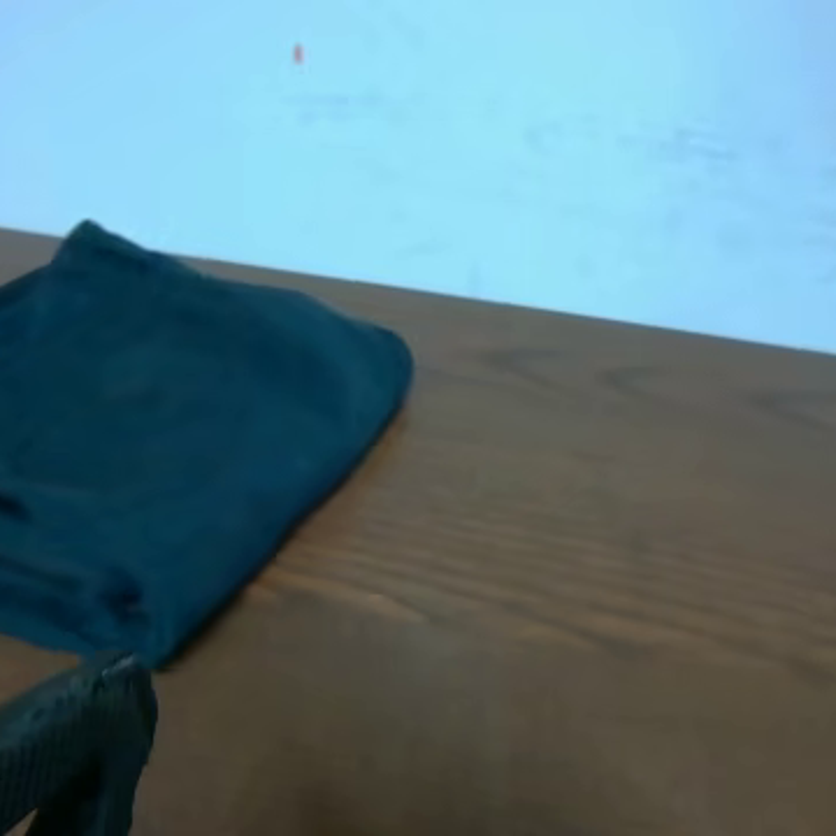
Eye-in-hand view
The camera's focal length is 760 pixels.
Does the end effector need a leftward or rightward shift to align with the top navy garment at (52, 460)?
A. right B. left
B
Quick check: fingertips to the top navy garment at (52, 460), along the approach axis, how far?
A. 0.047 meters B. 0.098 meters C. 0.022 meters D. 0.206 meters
D
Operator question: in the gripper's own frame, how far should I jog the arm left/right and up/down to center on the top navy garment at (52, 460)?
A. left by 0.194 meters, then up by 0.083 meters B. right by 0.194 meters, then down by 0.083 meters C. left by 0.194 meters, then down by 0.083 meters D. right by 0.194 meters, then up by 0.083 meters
C
